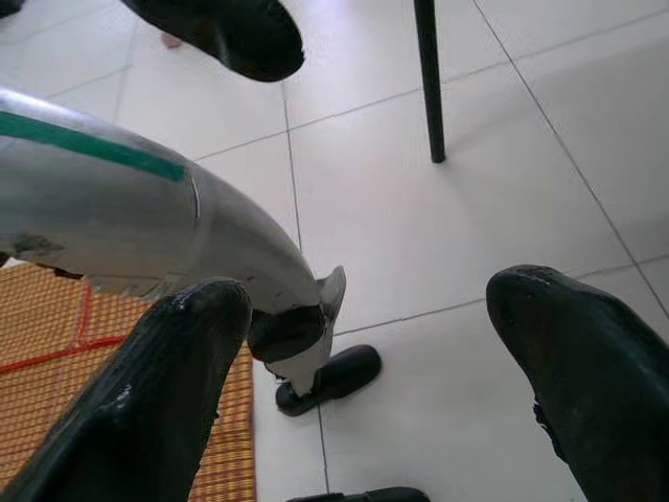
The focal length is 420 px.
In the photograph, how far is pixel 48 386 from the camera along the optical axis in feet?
2.625

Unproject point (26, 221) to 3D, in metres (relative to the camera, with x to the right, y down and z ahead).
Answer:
(-0.139, -0.011, 0.188)

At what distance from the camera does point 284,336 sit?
39.8 centimetres

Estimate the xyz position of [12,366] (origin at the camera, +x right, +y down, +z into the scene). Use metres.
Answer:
(-0.650, 0.243, 0.836)

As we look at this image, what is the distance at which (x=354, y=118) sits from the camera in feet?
3.257

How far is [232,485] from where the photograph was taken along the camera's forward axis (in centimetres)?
65.5

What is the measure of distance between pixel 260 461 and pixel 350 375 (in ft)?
0.648

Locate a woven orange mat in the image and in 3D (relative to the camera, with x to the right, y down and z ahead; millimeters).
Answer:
(59, 366), at (-544, 238, 818)

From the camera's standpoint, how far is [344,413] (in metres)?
0.684

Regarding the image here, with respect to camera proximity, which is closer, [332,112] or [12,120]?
[12,120]

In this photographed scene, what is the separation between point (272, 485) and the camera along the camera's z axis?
0.646 meters

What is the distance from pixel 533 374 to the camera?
9.0cm

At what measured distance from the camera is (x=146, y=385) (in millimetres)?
61

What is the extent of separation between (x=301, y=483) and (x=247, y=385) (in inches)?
7.17

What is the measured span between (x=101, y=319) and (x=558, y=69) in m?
1.113

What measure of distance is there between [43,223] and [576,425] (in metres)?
0.216

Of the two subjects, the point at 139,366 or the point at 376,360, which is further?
the point at 376,360
